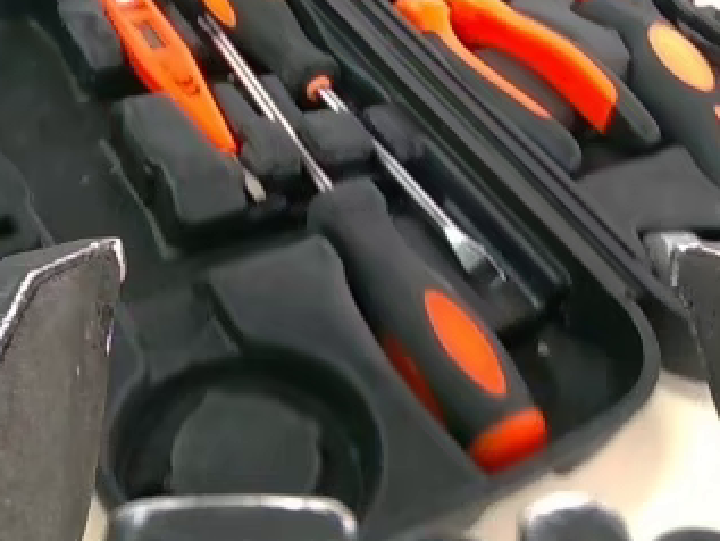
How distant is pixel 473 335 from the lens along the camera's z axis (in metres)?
0.223

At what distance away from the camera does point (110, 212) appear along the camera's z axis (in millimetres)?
255

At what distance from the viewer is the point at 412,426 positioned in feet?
0.676

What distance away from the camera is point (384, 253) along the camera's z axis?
0.241 meters

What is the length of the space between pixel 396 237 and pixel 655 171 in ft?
0.316

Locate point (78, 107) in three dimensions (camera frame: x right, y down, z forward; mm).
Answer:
(-90, -52, 284)

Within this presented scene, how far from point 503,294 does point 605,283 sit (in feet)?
0.091

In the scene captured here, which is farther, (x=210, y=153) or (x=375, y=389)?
(x=210, y=153)

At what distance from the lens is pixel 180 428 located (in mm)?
203

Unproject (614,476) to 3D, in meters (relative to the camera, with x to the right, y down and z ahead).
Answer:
(0.066, 0.053, 0.234)

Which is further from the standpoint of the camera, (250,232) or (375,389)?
(250,232)

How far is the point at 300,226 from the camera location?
26.2cm

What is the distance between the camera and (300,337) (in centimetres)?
21.9

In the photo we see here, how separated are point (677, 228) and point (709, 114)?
0.058 metres

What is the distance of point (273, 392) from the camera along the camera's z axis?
0.213 metres

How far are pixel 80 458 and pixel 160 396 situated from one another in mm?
124

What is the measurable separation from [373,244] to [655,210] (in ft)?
0.305

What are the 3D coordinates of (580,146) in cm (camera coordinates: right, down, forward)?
(7.4, -4.2, 30.1)

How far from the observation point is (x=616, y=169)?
0.930 ft

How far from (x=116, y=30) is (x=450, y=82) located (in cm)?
11.3
